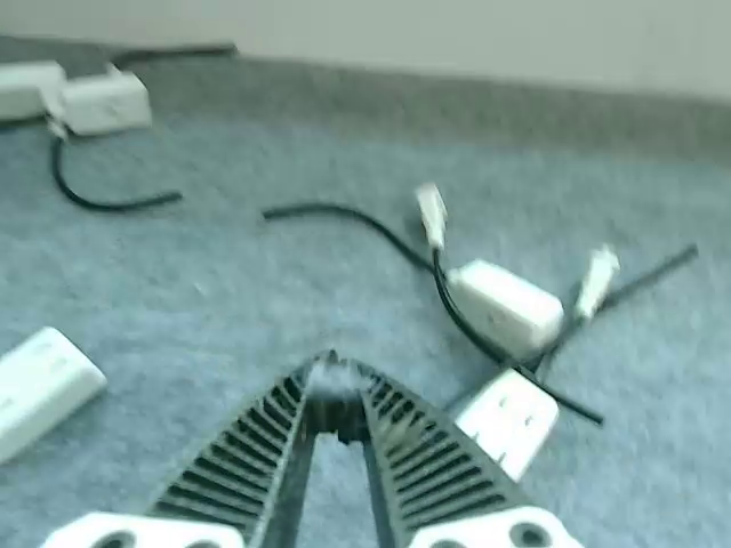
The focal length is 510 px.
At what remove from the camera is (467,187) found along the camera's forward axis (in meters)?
0.342

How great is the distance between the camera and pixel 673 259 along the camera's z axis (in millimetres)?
310

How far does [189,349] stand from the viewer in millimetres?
238

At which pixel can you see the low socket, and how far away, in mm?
(514,417), 207 mm

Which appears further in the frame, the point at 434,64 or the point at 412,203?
the point at 434,64

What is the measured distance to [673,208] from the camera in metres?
0.344

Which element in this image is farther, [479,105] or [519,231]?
[479,105]

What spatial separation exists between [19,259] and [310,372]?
227 mm

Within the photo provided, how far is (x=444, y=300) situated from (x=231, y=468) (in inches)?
7.32

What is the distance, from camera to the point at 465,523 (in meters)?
0.077

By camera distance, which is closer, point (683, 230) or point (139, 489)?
point (139, 489)

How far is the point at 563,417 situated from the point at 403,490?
0.547 feet

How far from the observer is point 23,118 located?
0.346 meters

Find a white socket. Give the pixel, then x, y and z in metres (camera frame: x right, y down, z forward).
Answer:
(505, 306), at (0.058, 0.014, 0.236)

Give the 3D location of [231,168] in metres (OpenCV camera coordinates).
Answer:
(-0.096, -0.069, 0.333)

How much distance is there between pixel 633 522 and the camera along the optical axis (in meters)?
0.203

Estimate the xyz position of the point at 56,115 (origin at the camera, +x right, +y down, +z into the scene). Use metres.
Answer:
(-0.209, -0.104, 0.334)

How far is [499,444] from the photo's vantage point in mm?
197

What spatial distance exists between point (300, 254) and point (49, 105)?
20.3cm
